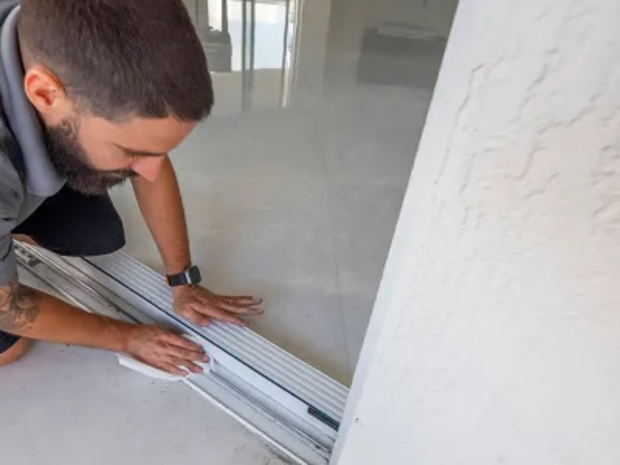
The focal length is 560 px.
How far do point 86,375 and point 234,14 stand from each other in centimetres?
281

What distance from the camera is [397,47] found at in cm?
335

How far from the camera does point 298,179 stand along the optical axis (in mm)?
1880

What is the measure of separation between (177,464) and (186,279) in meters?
0.41

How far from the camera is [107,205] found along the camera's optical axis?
4.62 feet

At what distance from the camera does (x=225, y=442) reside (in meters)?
1.12

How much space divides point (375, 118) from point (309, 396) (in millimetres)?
1466

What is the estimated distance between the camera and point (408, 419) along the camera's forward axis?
0.73 meters

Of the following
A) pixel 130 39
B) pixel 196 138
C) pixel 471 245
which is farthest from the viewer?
pixel 196 138

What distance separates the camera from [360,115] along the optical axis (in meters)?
2.34

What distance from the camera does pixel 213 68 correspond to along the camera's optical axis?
2688 millimetres

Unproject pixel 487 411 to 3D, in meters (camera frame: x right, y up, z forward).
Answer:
(0.20, -0.20, 0.64)

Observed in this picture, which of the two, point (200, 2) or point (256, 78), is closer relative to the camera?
point (256, 78)

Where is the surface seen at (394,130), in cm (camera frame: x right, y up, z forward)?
(34, 41, 223)

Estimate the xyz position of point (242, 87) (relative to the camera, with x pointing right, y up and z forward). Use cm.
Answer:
(-30, 65, 249)

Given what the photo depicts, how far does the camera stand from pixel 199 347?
1237 mm

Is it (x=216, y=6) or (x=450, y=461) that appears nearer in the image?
(x=450, y=461)

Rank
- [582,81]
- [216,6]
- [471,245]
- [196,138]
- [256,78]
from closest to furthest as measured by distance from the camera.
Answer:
[582,81] < [471,245] < [196,138] < [256,78] < [216,6]

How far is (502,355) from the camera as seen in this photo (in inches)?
22.7

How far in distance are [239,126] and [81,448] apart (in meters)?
1.37

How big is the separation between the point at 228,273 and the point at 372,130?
1.00m

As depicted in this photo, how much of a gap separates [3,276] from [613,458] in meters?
0.88

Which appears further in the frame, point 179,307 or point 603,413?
point 179,307
